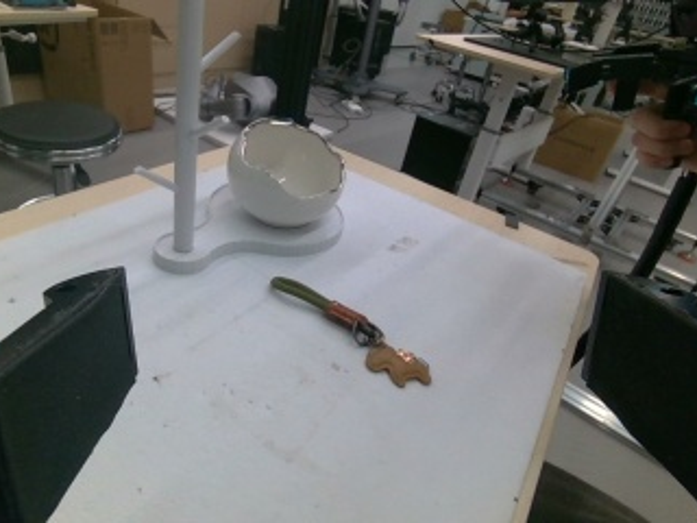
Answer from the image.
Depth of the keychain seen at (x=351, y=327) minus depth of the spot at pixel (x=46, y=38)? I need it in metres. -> -1.61
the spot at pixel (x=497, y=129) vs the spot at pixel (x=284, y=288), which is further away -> spot at pixel (x=497, y=129)
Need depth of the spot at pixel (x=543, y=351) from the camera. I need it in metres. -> 0.49
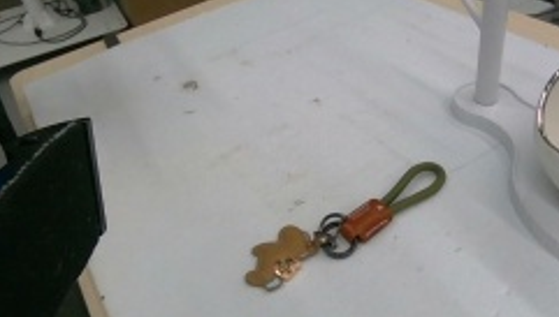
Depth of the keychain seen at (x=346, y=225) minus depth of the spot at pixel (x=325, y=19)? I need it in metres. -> -0.29
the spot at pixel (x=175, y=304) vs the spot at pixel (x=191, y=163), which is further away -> spot at pixel (x=191, y=163)
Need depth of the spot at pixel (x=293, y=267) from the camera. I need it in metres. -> 0.36
